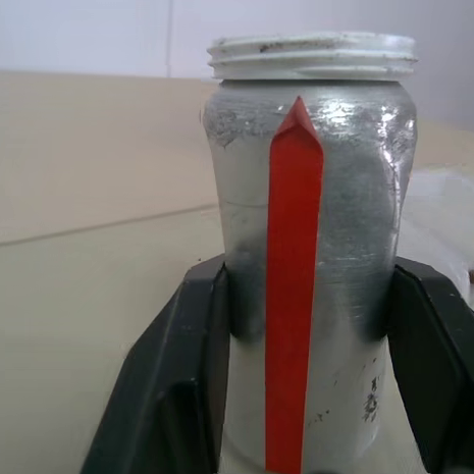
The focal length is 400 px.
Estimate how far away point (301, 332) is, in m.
0.080
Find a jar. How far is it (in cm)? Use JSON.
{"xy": [313, 203], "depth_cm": 7.2}
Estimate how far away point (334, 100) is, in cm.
7.0
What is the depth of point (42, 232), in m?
0.211
